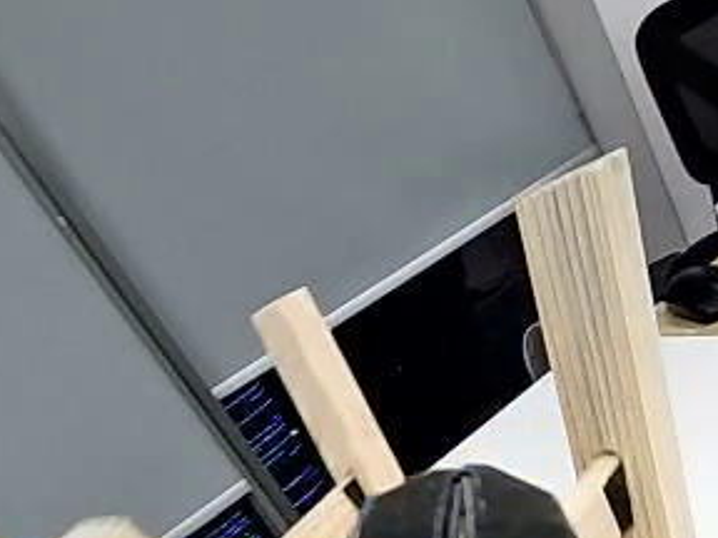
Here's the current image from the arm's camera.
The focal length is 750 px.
Prompt: Depth estimate for the spot at column 73, row 275, please. (in feet) No need to be exact.
Response: 5 feet

Prompt: Along the viewing direction, how far away is the spot at column 140, row 414 (feet)? No need to be exact.
Response: 5 feet

Prompt: Which is nearer to us in this shot, the spot at column 13, row 190 or the spot at column 684, row 317?
Response: The spot at column 684, row 317

Prompt: In this image, which is closer: the spot at column 527, row 394 or the spot at column 38, row 217?
Response: The spot at column 527, row 394

